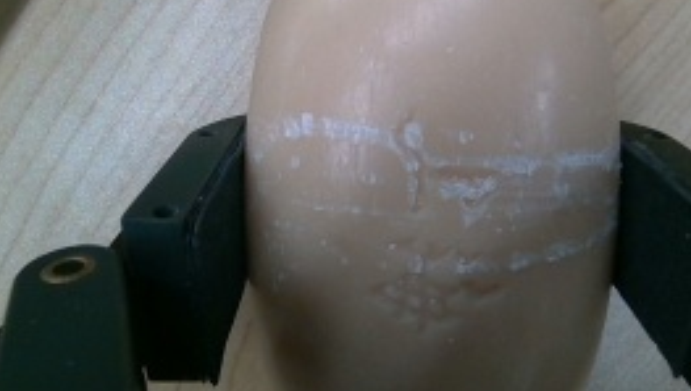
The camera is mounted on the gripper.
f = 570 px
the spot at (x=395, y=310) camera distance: 7 centimeters
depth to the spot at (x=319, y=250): 7 centimeters
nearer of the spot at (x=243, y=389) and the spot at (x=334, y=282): the spot at (x=334, y=282)
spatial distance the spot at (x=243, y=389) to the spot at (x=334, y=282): 5 centimeters
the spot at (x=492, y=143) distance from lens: 7 centimeters
